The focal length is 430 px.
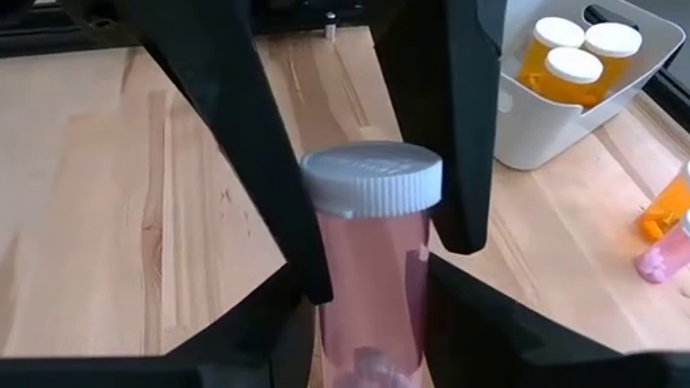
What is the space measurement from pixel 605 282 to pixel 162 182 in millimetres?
349

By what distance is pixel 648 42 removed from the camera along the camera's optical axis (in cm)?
40.3

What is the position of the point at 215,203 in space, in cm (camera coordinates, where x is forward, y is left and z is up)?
(33.4, 10.3, -0.8)

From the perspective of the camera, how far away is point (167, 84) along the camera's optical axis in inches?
16.59

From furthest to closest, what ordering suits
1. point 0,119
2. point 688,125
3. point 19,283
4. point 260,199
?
point 688,125 → point 0,119 → point 19,283 → point 260,199

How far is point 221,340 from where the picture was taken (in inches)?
2.40

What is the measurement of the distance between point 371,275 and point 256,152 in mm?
33

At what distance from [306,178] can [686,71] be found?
8.482ft

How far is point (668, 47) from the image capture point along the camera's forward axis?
390 mm

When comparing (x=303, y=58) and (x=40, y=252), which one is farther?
(x=303, y=58)

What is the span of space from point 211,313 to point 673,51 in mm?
452

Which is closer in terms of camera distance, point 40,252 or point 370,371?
point 370,371

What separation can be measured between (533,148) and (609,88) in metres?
0.11

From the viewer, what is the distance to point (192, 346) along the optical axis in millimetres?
60

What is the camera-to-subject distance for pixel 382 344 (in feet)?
0.29

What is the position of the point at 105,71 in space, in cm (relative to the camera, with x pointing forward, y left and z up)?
(42.9, 24.8, 12.7)

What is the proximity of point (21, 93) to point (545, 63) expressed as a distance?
497mm

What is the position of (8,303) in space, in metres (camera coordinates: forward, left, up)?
(0.271, 0.224, -0.073)

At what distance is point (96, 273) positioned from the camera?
28.9 centimetres

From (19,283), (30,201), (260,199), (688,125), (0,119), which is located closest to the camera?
(260,199)

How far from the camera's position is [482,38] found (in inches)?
3.18

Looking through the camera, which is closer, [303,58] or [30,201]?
[30,201]

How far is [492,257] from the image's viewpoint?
0.32 meters
